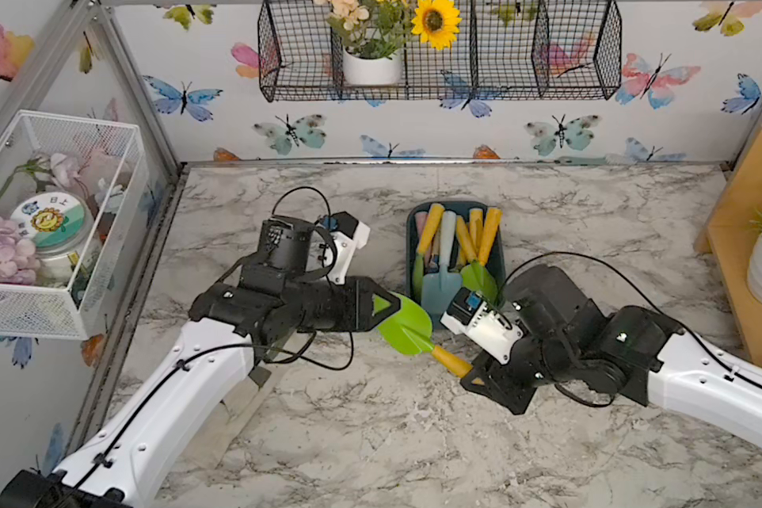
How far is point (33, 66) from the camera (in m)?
0.814
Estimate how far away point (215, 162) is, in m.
1.262
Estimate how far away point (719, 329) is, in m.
0.994
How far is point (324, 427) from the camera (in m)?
0.896
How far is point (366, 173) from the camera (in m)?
1.225
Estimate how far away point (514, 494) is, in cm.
83.4
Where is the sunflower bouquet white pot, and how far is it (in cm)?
(376, 14), 87.8 cm
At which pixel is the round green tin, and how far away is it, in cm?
(55, 222), 66.6 cm
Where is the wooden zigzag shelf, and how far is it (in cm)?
(753, 162), 91.9 cm
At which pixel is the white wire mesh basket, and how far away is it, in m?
(40, 238), 0.654 m
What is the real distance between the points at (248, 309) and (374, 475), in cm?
40.2
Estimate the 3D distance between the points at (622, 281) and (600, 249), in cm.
7.6
